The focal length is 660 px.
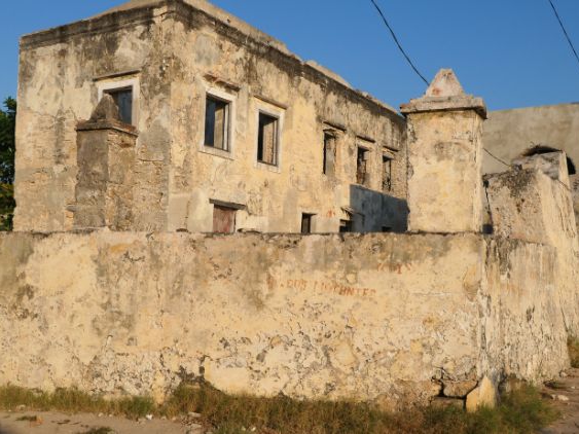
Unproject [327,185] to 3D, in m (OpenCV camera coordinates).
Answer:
(0.94, -0.78, 16.29)

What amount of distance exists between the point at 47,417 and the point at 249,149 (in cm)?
835

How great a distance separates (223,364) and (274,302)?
743mm

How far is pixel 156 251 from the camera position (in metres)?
6.31

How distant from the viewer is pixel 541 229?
8.09 metres

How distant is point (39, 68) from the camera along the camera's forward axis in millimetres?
13963

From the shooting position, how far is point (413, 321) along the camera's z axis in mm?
5455

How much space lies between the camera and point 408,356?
5.43 metres

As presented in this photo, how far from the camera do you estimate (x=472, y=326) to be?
5293 mm

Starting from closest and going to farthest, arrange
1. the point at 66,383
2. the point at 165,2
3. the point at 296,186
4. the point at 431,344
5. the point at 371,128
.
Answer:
the point at 431,344, the point at 66,383, the point at 165,2, the point at 296,186, the point at 371,128

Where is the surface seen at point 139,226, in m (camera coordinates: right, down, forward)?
(-2.64, 0.17, 11.50)

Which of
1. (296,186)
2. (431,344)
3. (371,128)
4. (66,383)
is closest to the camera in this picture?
(431,344)

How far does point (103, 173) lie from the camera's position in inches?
314

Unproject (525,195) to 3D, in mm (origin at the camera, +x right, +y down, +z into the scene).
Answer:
(2951, -264, 8227)

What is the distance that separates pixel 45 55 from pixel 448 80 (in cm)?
1042

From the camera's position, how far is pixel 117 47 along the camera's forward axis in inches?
499

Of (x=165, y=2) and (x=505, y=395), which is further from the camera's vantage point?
(x=165, y=2)

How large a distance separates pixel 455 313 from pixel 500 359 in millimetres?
926

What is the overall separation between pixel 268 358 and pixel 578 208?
8.19 m

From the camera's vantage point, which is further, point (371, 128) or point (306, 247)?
point (371, 128)

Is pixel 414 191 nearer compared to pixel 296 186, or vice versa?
pixel 414 191

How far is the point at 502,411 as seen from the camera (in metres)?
5.49

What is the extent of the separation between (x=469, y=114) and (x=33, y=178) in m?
10.5
